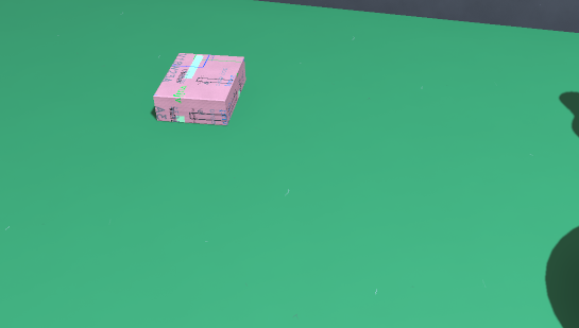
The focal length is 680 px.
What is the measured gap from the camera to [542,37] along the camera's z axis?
0.78m

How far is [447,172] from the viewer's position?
1.912 ft

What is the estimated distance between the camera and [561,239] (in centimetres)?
51.2

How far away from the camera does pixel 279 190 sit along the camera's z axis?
1.865ft

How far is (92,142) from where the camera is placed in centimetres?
63.1

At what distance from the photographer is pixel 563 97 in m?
0.68

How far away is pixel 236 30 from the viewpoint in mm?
812

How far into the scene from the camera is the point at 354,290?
18.76 inches

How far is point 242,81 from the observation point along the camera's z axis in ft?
2.30
